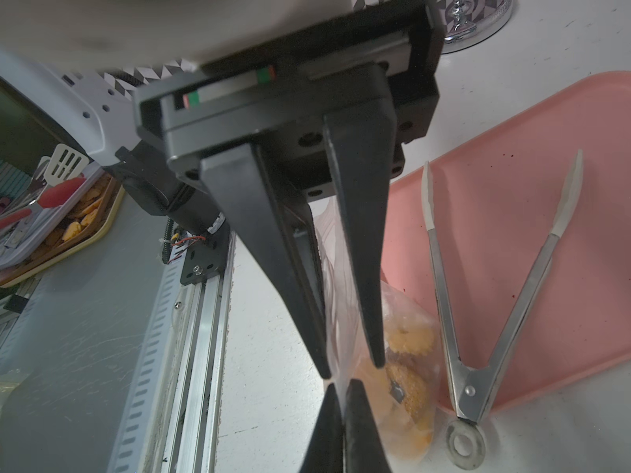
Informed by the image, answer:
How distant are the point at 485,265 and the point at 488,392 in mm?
95

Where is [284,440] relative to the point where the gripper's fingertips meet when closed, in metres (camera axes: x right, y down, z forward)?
(-0.033, 0.103, 0.122)

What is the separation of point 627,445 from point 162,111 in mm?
278

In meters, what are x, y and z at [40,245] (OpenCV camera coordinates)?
(-0.592, 0.020, 0.594)

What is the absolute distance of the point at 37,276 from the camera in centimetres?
56.5

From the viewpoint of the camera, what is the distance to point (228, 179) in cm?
8.7

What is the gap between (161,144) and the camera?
103mm

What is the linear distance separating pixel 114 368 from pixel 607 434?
46.6cm

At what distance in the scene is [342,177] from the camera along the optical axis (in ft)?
0.284

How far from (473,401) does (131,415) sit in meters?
0.337

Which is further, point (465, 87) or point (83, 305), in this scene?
point (83, 305)

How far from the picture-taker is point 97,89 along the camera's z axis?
28.0cm

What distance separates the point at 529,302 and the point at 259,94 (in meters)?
0.225

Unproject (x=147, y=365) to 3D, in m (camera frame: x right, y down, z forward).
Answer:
(-0.200, 0.144, 0.319)

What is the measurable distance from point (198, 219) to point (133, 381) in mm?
202

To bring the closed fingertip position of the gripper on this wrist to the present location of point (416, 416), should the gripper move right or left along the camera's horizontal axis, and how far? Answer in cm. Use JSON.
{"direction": "right", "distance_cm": 5.6}

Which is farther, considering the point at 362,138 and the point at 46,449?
the point at 46,449

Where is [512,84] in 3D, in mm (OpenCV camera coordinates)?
(250, -179, 332)

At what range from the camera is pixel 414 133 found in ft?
0.367

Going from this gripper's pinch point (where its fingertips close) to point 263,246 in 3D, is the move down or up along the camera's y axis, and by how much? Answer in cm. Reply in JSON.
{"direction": "up", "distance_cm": 5.1}

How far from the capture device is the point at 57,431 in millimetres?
319

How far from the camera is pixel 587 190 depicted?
22.2 cm

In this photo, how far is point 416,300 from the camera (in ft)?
0.750

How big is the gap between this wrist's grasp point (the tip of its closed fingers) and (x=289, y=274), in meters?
0.045

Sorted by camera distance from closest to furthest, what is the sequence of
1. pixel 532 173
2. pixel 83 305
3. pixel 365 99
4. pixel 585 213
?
1. pixel 365 99
2. pixel 585 213
3. pixel 532 173
4. pixel 83 305

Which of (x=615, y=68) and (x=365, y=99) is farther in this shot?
(x=615, y=68)

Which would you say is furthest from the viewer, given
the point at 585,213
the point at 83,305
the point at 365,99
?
the point at 83,305
